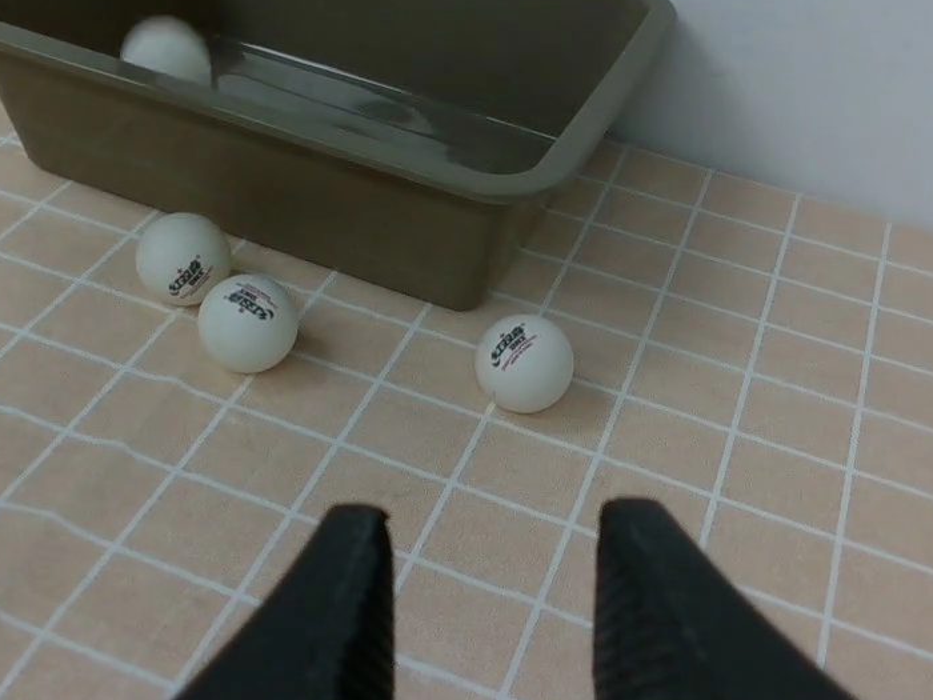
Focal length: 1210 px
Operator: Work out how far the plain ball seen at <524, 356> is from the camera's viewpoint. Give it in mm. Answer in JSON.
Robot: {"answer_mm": 473}
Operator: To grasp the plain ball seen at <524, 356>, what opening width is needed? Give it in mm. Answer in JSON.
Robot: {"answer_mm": 39}
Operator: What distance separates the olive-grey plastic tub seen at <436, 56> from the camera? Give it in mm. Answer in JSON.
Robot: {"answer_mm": 677}
